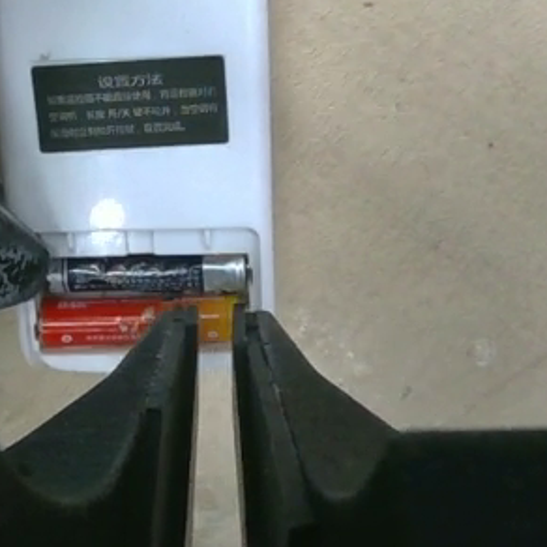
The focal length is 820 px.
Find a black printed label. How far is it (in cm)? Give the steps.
Pixel: (115, 103)
Edges: (36, 110), (225, 99)
Apparent span = √((225 − 36)² + (110 − 99)²) = 189 px
Real span ≈ 3.6 cm
Distance from the camera = focal length × real span / apparent span = 820 × 3.6 / 189 = 15.6 cm
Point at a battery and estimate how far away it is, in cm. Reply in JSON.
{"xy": [163, 274], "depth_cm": 16.8}
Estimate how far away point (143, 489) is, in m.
0.071
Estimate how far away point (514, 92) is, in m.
0.172
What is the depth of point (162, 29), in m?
0.153
